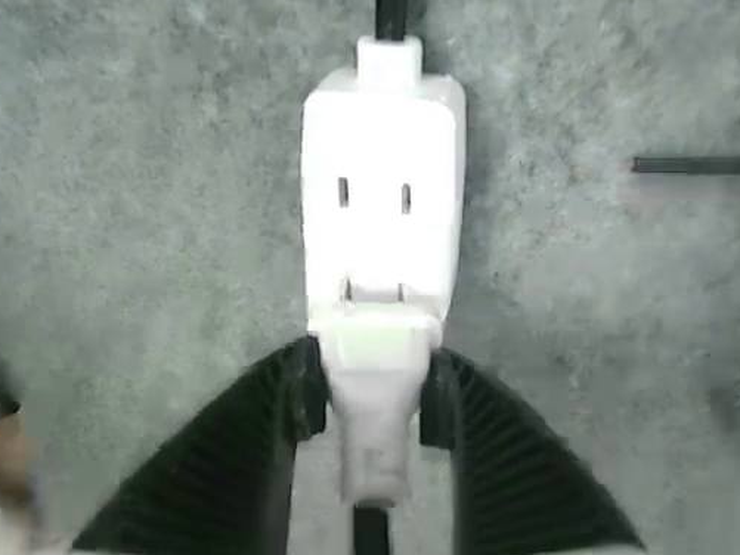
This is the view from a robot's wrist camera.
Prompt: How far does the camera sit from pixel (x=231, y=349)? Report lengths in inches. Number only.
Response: 6.9

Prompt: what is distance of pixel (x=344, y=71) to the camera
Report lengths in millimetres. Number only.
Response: 128

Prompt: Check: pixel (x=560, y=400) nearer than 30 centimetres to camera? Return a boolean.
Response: True

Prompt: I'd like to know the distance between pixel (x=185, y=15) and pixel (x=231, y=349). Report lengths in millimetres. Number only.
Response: 84

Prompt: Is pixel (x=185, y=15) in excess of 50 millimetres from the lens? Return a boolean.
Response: True

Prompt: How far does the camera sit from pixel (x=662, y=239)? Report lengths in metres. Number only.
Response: 0.139

